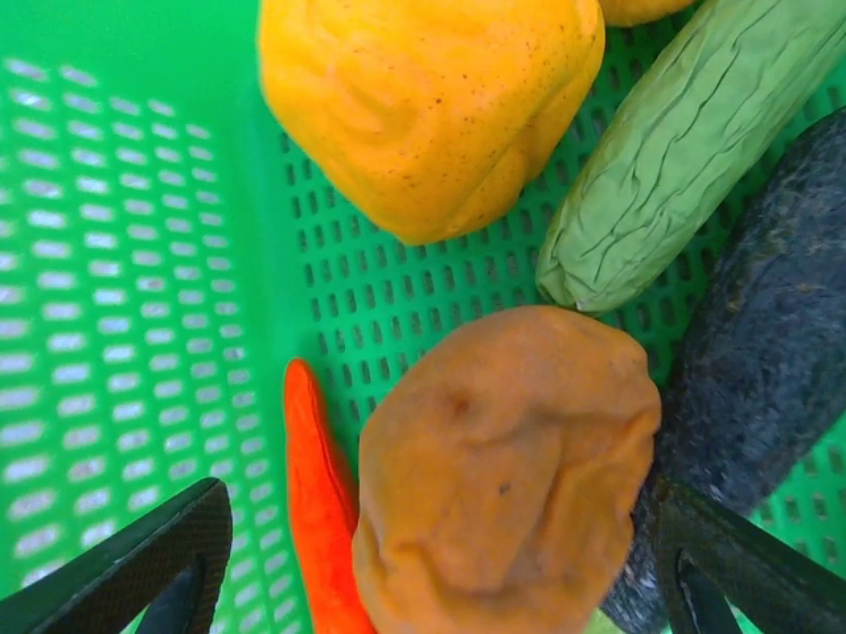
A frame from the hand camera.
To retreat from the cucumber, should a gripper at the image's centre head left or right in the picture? Left
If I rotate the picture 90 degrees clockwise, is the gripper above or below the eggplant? Above
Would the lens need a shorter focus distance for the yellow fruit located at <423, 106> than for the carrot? Yes
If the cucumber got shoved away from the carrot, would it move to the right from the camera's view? Yes
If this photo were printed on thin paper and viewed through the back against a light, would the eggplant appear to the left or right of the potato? Left
